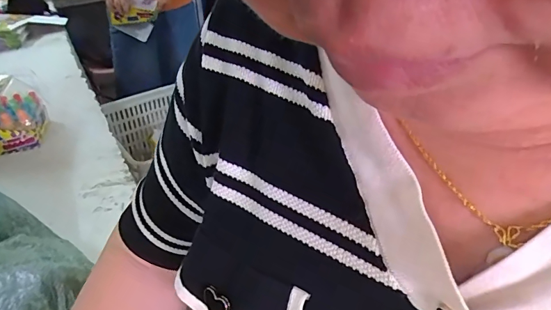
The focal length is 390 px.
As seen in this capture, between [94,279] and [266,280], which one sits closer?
[266,280]

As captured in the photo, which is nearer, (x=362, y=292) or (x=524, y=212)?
(x=524, y=212)

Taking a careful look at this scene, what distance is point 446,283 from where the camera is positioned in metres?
0.156

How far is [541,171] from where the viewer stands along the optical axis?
0.480 ft

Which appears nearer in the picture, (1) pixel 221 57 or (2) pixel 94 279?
(1) pixel 221 57

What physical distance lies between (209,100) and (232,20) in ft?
0.166

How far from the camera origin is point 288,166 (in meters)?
0.209

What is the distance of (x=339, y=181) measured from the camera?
7.58 inches

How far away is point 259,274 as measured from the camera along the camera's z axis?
21.1 centimetres

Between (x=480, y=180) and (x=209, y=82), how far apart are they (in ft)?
0.506

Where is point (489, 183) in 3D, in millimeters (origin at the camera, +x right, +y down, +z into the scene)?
(81, 11, 156)

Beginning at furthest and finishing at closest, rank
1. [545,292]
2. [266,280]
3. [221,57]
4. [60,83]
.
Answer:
[60,83], [221,57], [266,280], [545,292]

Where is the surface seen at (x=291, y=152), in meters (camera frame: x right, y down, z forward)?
(0.008, -0.001, 0.209)

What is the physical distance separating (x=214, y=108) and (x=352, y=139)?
0.091m

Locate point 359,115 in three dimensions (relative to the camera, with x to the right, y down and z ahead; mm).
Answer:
(37, -18, 179)

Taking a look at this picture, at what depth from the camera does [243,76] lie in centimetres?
22.7

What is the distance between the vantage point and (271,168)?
0.701ft

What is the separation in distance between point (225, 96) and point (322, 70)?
6.5 cm

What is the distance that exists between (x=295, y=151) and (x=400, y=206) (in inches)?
2.34

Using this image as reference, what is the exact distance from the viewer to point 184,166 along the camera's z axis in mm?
275

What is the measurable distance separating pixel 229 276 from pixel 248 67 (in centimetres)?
12.0

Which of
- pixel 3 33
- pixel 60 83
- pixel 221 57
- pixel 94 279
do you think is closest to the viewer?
pixel 221 57

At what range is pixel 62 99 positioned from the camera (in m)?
0.981
